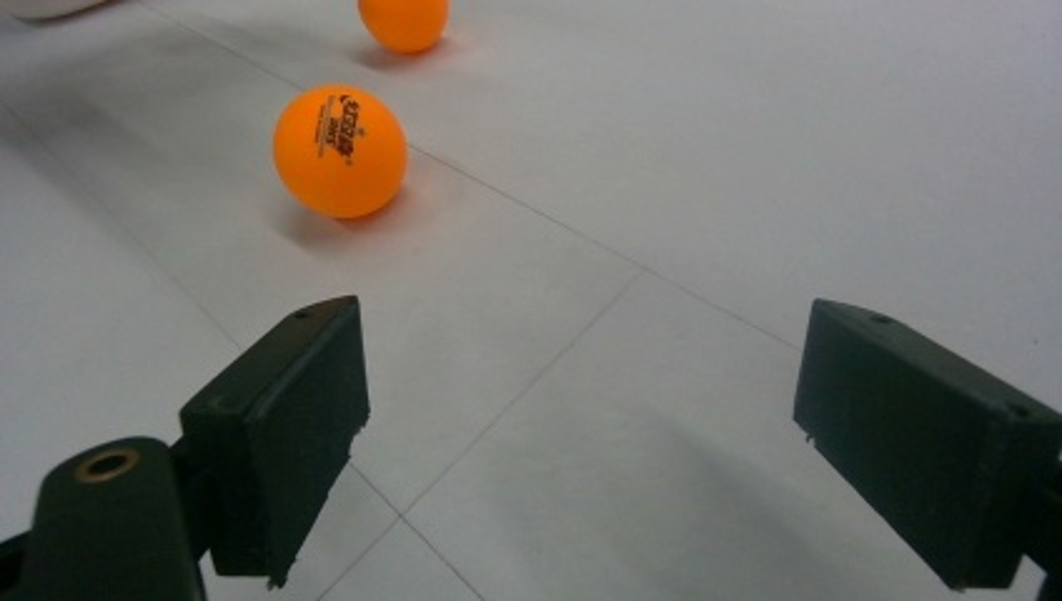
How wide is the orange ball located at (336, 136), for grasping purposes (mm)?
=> Roughly 37 mm
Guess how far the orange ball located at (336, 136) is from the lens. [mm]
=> Roughly 154 mm
